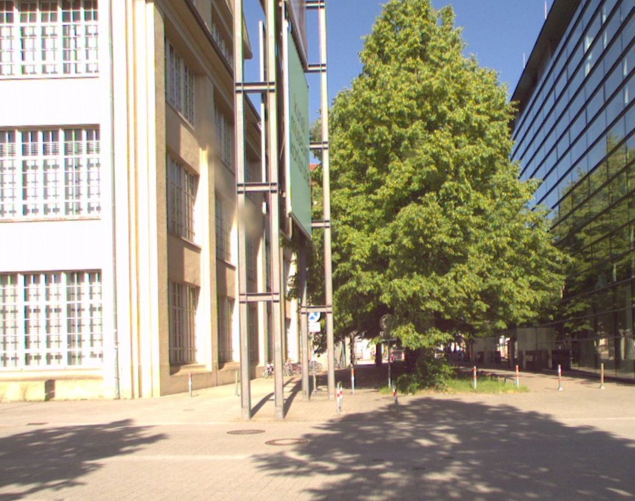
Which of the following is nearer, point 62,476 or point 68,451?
point 62,476

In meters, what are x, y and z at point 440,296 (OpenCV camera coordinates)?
(3.84, 1.37, 17.49)

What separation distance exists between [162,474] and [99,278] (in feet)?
54.6

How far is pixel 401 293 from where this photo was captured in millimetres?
17491

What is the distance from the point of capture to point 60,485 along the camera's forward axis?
734 cm

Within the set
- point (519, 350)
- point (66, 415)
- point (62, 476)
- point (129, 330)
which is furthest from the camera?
point (519, 350)

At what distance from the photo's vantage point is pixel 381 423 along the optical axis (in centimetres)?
1303

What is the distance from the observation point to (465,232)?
1742 cm

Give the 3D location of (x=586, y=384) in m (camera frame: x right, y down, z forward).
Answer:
(10.47, 5.04, 20.94)

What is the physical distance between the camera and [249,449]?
9744 millimetres

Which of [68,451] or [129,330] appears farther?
[129,330]

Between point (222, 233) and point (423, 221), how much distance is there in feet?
60.9

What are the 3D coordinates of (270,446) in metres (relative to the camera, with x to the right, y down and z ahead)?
(-0.79, 3.38, 10.05)

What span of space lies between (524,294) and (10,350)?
759 inches

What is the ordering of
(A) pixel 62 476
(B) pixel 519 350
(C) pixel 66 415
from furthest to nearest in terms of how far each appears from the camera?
(B) pixel 519 350 > (C) pixel 66 415 > (A) pixel 62 476

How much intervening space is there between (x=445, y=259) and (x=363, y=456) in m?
13.0

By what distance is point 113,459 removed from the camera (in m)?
9.48

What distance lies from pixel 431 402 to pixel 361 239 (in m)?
5.79

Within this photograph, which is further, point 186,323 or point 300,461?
point 186,323

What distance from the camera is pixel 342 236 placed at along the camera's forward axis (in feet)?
63.6

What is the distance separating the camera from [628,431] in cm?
1031

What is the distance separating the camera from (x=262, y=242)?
4168 cm

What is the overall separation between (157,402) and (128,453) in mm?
10205
